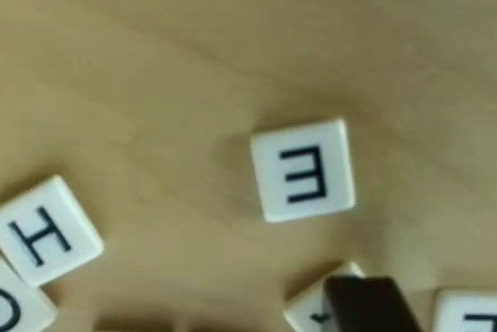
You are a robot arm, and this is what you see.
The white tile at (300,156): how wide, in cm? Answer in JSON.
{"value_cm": 1.9}

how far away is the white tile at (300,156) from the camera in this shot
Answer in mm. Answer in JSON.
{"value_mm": 159}

